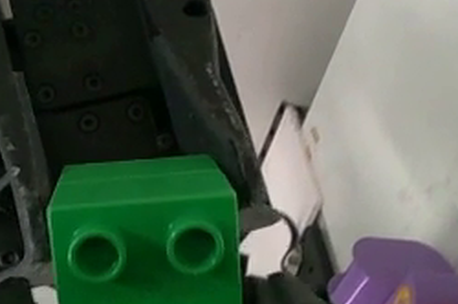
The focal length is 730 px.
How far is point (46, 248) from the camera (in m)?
0.15
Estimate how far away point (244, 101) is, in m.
0.80
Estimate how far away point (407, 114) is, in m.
0.50
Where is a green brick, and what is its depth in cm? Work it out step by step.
Location: (143, 233)
Endpoints: (56, 272), (238, 258)
Size in the image = √((238 - 56)² + (272 - 258)²) = 183 px
Actual size ≈ 3.2 cm
Distance from the camera = focal length · actual size / size in the image = 730 · 3.2 / 183 = 12.8 cm
